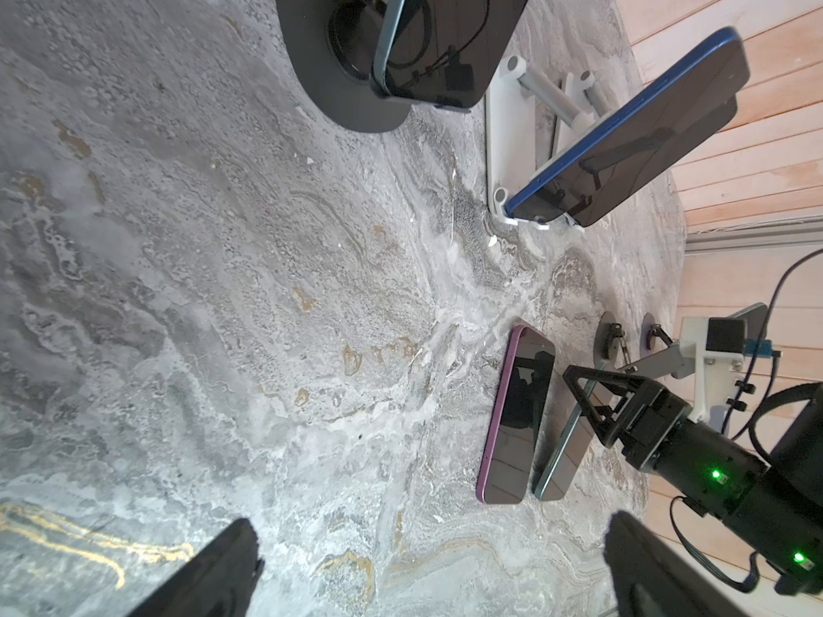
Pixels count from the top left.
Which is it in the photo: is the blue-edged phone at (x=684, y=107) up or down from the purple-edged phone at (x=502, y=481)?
up

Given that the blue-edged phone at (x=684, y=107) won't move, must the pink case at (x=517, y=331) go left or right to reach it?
right

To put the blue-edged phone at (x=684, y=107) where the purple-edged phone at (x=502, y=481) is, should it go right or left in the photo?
left

